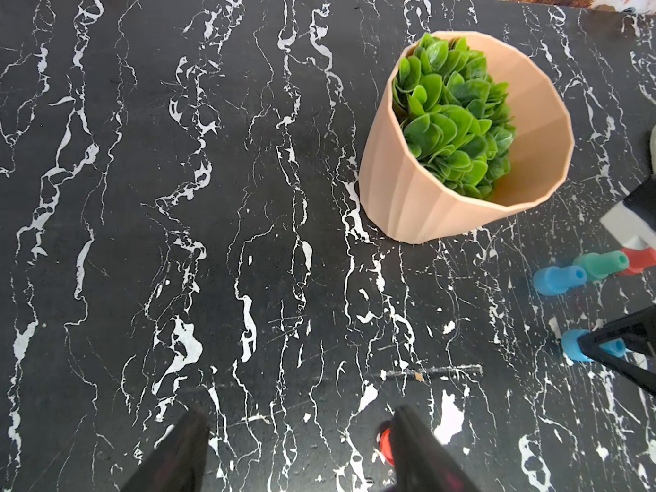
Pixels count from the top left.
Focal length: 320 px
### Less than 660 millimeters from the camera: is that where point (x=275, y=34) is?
Yes.

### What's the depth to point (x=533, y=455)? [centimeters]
Roughly 28.9 centimeters.

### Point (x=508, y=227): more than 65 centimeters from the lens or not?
No.

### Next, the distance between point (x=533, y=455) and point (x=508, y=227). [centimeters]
Roughly 19.9 centimeters.

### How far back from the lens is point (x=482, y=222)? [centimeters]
Roughly 23.5 centimeters.

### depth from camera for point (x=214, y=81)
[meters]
Roughly 0.328 meters.

